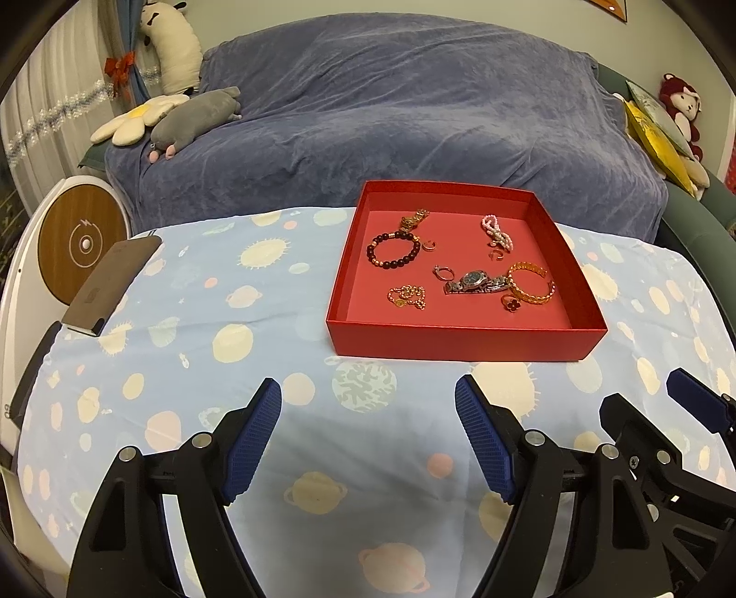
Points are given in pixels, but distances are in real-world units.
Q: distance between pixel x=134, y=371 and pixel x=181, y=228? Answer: 28.4 centimeters
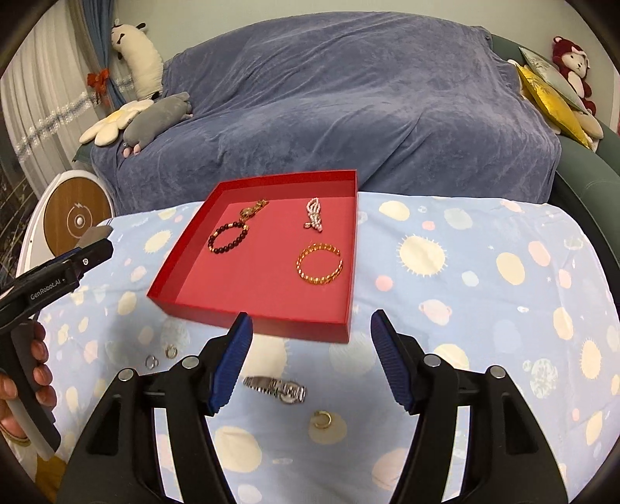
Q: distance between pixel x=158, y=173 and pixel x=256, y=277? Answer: 91.3 centimeters
